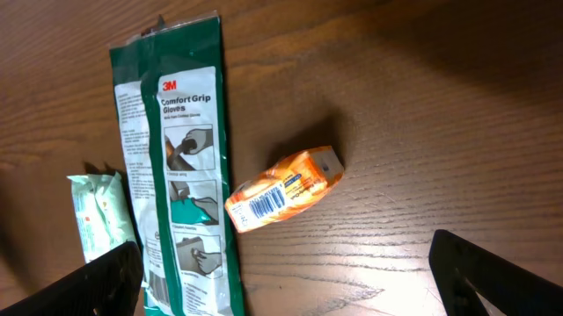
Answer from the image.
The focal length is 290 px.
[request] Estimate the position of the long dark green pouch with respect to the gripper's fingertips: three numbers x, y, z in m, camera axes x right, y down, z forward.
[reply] (-0.099, -0.119, 0.158)
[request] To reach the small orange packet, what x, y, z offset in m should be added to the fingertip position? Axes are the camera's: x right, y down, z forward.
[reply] (0.008, -0.018, 0.077)
